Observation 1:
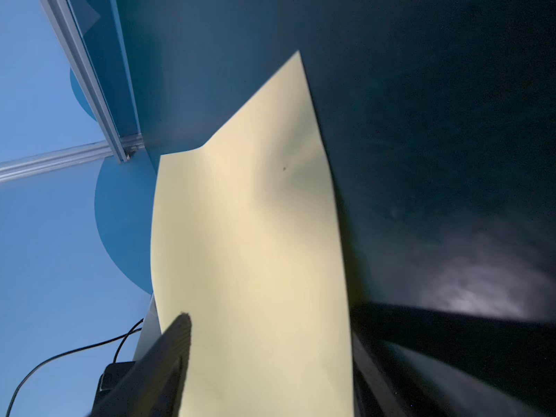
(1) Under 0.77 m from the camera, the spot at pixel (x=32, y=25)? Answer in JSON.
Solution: {"result": true}
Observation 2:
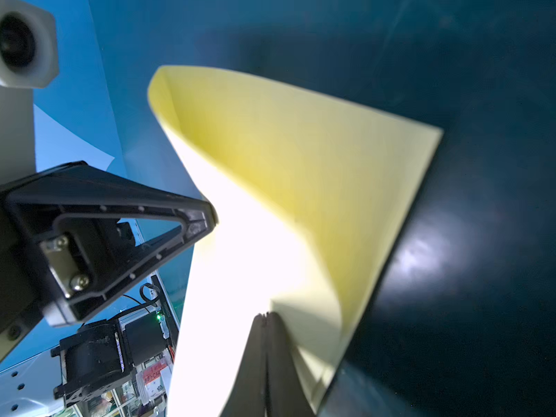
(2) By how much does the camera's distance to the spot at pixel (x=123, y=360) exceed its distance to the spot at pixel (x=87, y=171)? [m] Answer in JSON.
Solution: {"result_m": 0.232}
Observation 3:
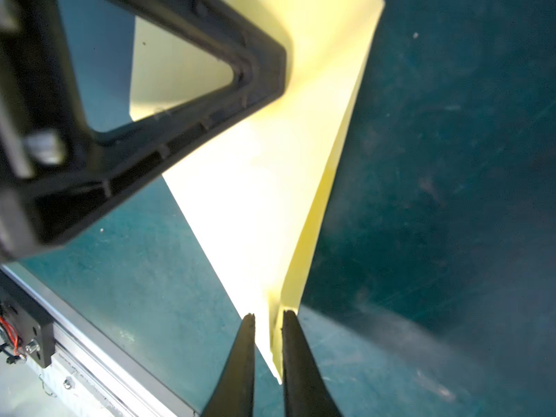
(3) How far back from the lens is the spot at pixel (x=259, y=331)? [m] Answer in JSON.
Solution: {"result_m": 0.118}
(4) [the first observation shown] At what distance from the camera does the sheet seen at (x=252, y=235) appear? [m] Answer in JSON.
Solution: {"result_m": 0.144}
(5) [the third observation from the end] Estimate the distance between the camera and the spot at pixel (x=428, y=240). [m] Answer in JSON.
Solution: {"result_m": 0.059}
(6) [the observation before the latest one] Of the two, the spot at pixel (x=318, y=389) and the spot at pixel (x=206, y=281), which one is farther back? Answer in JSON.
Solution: {"result": "spot at pixel (x=206, y=281)"}
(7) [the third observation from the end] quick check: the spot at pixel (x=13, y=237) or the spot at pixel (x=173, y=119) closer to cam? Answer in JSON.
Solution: {"result": "spot at pixel (x=173, y=119)"}
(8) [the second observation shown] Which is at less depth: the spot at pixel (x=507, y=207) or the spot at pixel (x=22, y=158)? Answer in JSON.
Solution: {"result": "spot at pixel (x=507, y=207)"}
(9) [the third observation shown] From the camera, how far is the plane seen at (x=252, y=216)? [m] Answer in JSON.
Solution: {"result_m": 0.105}
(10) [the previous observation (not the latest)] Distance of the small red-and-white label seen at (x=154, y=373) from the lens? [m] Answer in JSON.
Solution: {"result_m": 0.086}
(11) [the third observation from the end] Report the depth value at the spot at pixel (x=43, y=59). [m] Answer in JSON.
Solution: {"result_m": 0.415}
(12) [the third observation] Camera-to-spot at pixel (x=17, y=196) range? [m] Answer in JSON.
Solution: {"result_m": 0.035}
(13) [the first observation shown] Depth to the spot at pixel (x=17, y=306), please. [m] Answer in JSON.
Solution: {"result_m": 0.556}
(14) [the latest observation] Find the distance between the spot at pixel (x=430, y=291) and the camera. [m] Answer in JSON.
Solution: {"result_m": 0.090}
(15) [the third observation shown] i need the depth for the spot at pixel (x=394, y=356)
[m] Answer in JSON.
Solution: {"result_m": 0.104}
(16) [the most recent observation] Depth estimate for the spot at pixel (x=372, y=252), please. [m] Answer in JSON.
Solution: {"result_m": 0.093}
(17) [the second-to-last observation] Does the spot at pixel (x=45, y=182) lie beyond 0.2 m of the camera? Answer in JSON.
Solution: {"result": false}
